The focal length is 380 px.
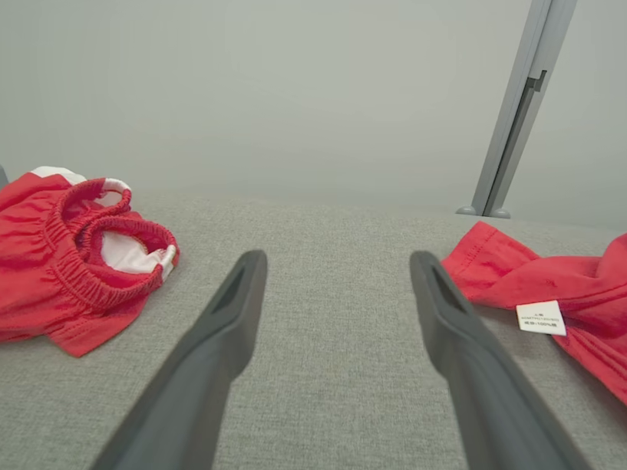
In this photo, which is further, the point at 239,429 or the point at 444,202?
the point at 444,202

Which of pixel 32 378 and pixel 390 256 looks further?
pixel 390 256

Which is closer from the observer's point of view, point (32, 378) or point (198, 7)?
point (32, 378)

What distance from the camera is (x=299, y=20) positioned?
23.45 inches

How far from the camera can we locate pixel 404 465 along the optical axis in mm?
182

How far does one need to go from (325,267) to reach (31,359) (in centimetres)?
20.3

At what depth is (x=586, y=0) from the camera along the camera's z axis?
52.3 centimetres

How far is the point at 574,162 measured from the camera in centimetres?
65.4

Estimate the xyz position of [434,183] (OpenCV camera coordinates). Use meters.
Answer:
(0.236, -0.100, 0.709)

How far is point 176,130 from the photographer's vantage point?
71.9cm

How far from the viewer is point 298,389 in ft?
0.716

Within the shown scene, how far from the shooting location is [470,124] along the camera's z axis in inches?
25.34

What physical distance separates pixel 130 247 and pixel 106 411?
137 mm

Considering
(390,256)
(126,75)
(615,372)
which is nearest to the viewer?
(615,372)

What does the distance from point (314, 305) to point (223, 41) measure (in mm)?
531

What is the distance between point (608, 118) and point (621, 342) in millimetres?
577

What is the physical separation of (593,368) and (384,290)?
14.6 cm

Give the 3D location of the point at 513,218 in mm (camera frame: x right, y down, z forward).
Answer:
(407, -35, 727)

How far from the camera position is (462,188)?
708mm

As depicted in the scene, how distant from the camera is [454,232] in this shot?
0.387m

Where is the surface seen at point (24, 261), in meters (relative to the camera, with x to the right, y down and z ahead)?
(-0.188, 0.018, 0.258)

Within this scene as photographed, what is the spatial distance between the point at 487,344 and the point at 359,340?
0.185 metres

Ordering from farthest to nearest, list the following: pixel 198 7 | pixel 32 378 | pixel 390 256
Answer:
pixel 198 7
pixel 390 256
pixel 32 378
